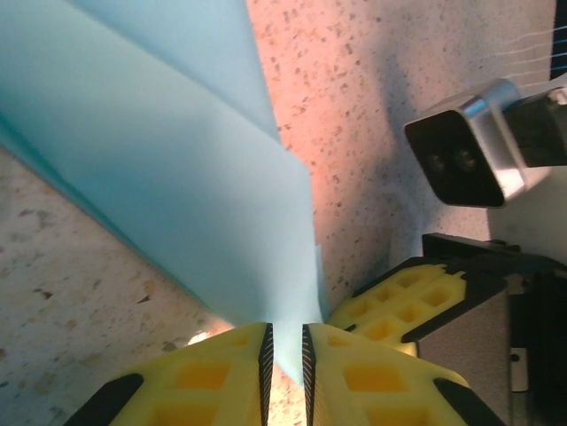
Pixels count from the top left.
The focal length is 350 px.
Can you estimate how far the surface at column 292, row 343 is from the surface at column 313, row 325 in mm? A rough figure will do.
40
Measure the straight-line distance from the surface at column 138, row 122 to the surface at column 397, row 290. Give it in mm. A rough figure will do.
108
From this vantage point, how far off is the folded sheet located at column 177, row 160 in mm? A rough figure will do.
84
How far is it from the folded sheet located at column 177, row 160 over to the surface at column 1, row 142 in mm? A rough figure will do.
34
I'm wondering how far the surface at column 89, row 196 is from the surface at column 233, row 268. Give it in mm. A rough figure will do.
42
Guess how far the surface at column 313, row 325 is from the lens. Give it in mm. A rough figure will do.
85
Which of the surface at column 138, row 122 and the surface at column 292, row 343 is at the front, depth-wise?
surface at column 138, row 122
